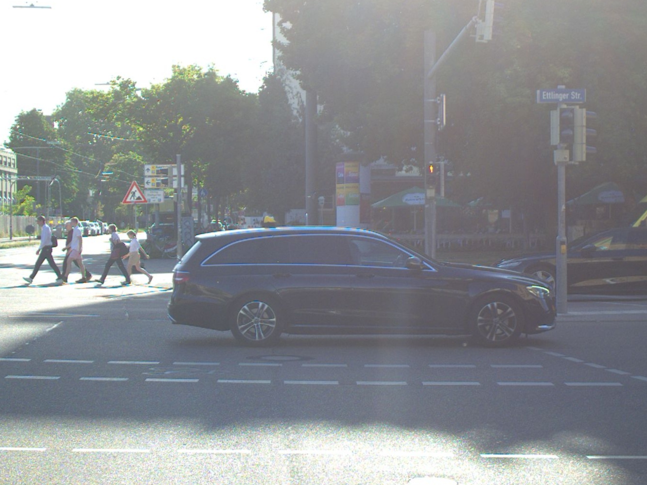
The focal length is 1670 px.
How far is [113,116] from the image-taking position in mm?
78800

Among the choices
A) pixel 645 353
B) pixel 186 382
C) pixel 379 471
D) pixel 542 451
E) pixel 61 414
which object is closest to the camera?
pixel 379 471

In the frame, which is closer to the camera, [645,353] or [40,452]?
[40,452]

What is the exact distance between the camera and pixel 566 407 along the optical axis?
14.6 metres

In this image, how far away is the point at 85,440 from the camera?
39.2 ft

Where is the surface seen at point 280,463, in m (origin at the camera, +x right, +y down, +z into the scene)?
(-0.29, 1.47, 11.11)

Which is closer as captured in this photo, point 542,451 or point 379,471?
point 379,471

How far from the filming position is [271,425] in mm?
13132

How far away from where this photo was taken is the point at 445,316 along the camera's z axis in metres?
20.4

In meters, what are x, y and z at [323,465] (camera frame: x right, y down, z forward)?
(0.00, 1.46, 10.92)

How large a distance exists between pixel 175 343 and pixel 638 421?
8.05 metres

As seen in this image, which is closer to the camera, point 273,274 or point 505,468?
point 505,468

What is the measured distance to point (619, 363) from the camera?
18685mm

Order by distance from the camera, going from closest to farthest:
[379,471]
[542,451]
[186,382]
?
1. [379,471]
2. [542,451]
3. [186,382]

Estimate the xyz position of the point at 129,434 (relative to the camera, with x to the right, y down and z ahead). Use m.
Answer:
(-1.44, 1.42, 12.33)

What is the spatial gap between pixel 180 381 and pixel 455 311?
508cm

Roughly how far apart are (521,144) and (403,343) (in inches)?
1107

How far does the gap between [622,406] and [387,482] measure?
504cm

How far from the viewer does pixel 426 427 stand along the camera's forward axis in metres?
13.1

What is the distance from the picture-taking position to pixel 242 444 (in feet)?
38.9

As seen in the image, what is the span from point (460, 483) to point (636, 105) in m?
33.6

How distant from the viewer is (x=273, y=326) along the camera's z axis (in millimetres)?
20318

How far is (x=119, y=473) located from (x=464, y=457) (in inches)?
97.8
